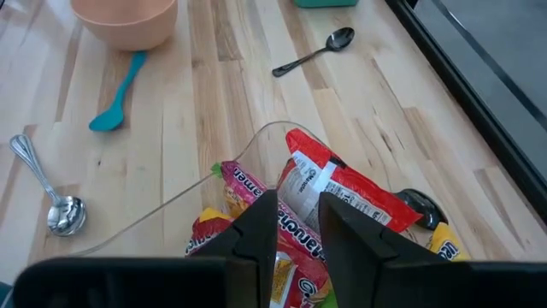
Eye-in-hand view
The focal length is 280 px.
From the end effector fingertips to the black spoon near (x=338, y=39) it is 43.3 centimeters.
From the end effector fingertips to the red ramen packet near (x=316, y=174) it is 11.2 centimeters.
From the end effector fingertips to the snack packet near (x=301, y=276) it is 10.7 centimeters.
